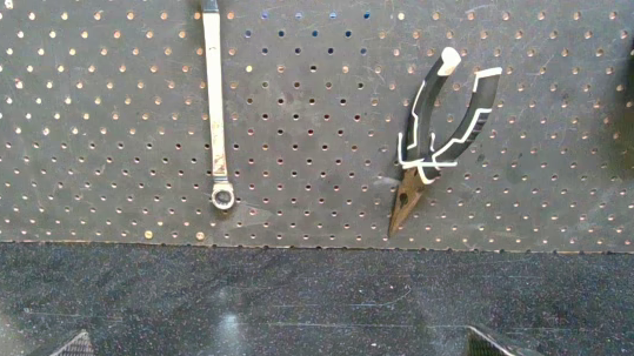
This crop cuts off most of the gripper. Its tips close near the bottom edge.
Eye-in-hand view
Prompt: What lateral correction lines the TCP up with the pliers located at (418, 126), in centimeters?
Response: Right 10.9 cm

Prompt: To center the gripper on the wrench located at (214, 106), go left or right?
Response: Left

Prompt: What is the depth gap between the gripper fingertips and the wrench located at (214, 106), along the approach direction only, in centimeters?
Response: 24.6 cm

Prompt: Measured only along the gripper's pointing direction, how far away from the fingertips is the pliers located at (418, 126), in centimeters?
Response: 25.5 cm

